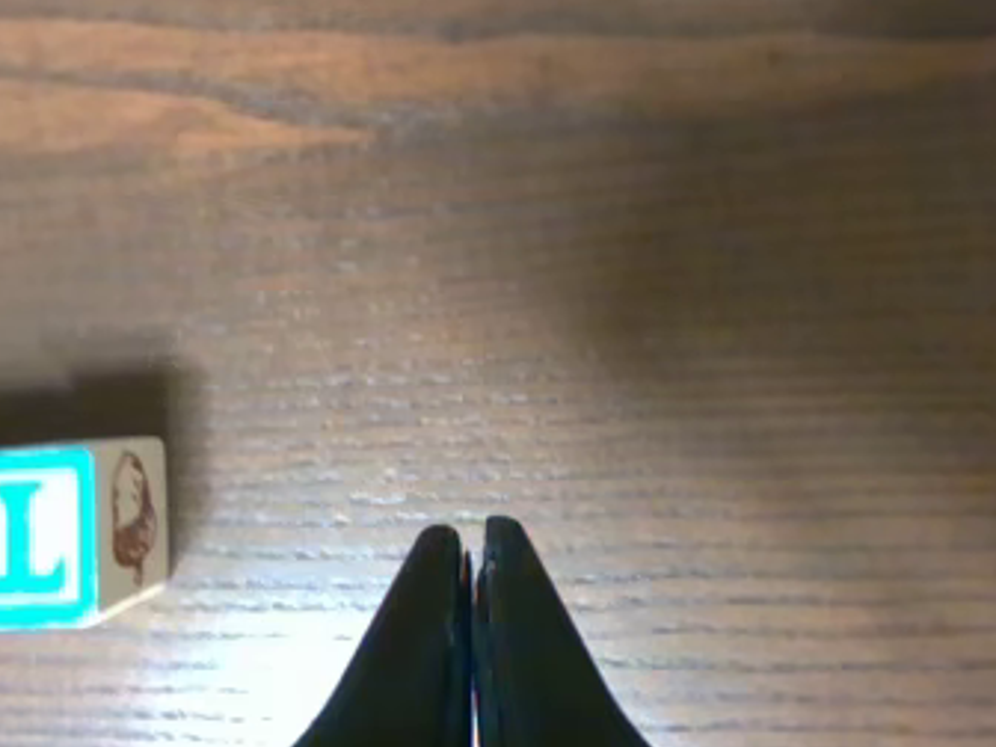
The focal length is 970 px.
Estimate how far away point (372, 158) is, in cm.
19.8
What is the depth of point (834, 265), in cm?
18.3
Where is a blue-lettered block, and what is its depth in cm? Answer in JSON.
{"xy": [19, 496], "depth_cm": 16.7}
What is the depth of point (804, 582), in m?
0.176
